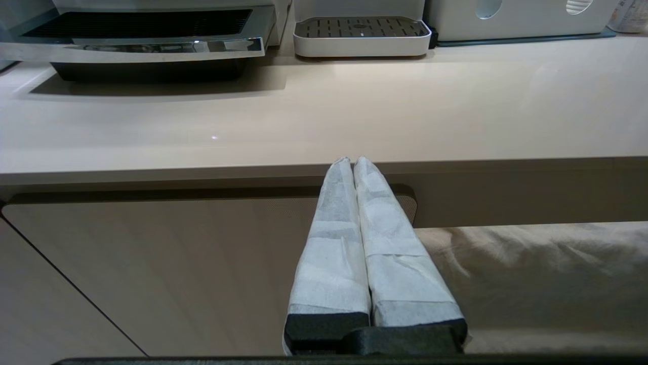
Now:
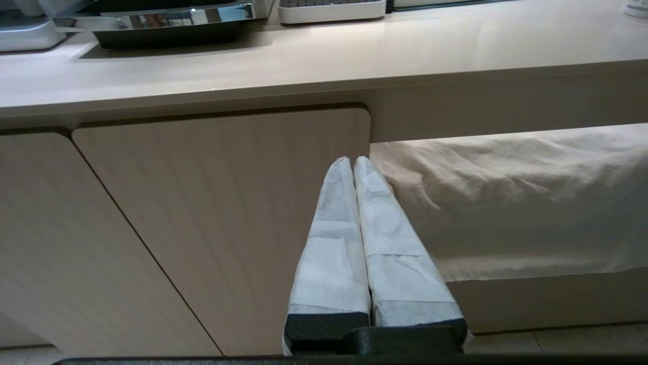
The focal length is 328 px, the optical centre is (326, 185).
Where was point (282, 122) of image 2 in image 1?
[297, 207]
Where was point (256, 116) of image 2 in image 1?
[262, 199]
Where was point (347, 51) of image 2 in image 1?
[386, 108]
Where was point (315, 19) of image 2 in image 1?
[340, 54]
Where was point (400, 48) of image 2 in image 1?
[456, 106]
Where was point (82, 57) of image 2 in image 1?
[33, 90]
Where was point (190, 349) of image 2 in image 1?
out of view
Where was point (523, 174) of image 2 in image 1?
[571, 240]
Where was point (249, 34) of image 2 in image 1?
[255, 69]
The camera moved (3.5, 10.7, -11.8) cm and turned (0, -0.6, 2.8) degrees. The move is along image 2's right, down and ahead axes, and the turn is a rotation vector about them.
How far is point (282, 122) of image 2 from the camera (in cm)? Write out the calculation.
In image 1: (297, 207)
Lens distortion: small
With the camera's turn undone = (297, 207) rotated by (0, 0.6, -2.8) degrees = (302, 208)
Parallax in y = 208 - 122 = 86 px
Pixels from centre = 208 - 185 = 23 px
Depth = (focal length * move down - pixels from centre * move ahead) / parallax = (328 * 10.7 - 23 * (-11.8)) / 86 = (3509.6 - (-271.4)) / 86 = 3781 / 86 = 44.0 cm
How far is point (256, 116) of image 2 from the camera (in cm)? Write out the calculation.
In image 1: (262, 199)
Lens distortion: small
With the camera's turn undone = (262, 199) rotated by (0, 0.6, -2.8) degrees = (266, 202)
Parallax in y = 202 - 116 = 86 px
Pixels from centre = 202 - 185 = 17 px
Depth = (focal length * move down - pixels from centre * move ahead) / parallax = (328 * 10.7 - 17 * (-11.8)) / 86 = (3509.6 - (-200.6)) / 86 = 3710.2 / 86 = 43.1 cm
